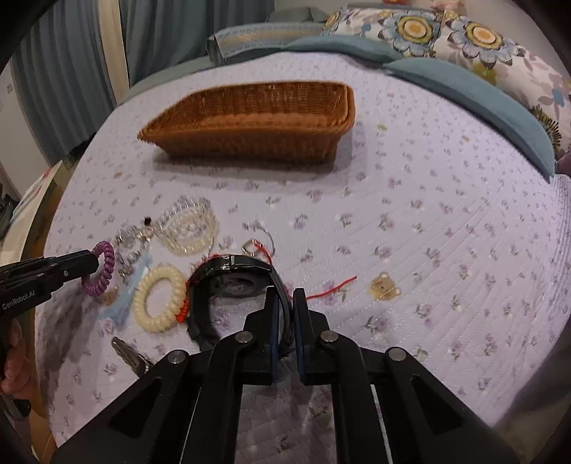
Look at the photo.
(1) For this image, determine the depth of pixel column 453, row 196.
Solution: 19.6 centimeters
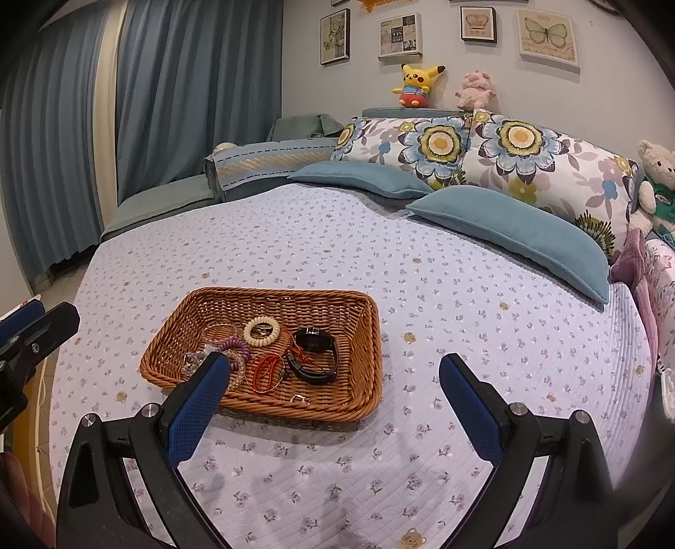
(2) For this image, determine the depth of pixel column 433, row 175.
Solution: 86.2 centimeters
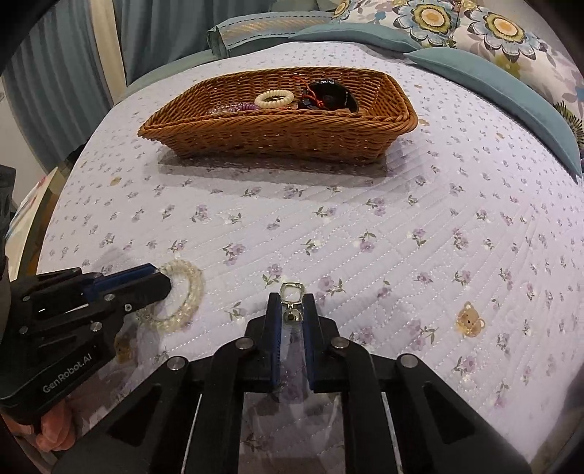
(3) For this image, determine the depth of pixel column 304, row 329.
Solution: 9.3 centimeters
